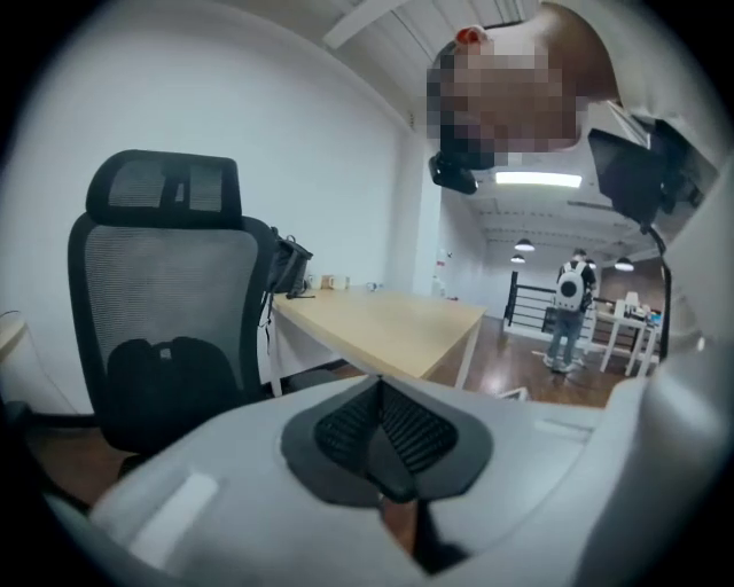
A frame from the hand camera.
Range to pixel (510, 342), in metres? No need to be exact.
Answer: 2.26 metres
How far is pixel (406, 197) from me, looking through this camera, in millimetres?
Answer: 1475 millimetres
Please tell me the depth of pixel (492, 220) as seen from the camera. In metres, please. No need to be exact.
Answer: 3.60 metres
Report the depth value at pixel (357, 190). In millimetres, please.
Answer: 1145 millimetres
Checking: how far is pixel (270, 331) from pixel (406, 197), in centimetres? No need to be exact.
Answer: 154 centimetres
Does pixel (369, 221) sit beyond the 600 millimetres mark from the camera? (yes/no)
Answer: Yes
